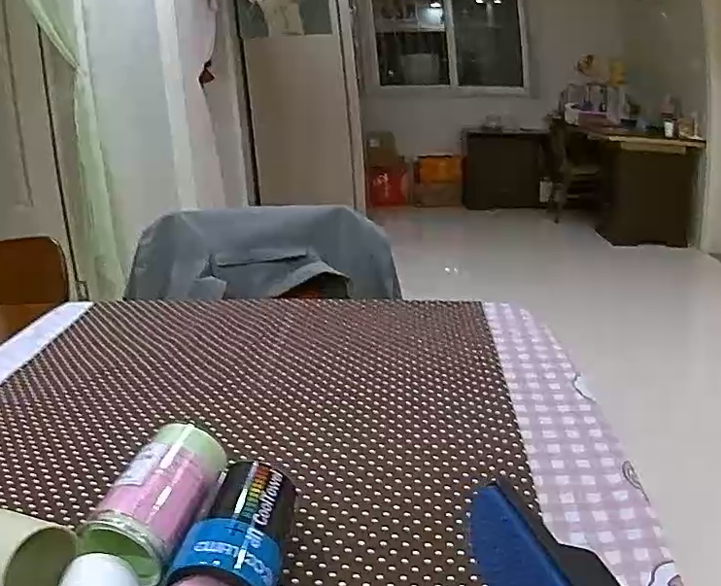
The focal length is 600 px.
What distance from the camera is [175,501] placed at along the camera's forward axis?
37.2 centimetres

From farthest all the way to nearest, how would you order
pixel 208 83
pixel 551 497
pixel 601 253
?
pixel 601 253
pixel 208 83
pixel 551 497

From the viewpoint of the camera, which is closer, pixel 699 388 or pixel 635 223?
pixel 699 388

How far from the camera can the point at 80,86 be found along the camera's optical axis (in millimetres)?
2138

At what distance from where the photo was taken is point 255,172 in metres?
3.910

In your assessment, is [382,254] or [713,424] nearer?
[382,254]

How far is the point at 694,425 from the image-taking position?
1.793 metres

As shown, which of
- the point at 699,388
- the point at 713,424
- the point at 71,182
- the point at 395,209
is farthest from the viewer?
the point at 395,209

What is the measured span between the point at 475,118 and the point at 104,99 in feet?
11.165

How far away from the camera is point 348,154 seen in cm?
385.2

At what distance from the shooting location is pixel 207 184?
104.46 inches

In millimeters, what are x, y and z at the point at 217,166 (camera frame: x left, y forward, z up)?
(687, 2851, 626)

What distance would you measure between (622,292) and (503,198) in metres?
1.902

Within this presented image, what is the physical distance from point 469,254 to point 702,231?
1.674 metres

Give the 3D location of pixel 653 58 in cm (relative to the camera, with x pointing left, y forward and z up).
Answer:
(-231.4, 395.4, 175.2)

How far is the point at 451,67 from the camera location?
479.5 cm

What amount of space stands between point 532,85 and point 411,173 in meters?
1.343

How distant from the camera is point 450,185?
4800mm

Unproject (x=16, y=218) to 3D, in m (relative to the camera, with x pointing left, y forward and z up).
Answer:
(1.444, 2.242, 0.339)

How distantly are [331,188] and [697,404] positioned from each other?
2.694 metres

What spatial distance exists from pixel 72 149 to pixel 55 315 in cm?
170.4

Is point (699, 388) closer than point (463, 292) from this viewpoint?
Yes

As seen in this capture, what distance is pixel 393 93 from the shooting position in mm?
4870
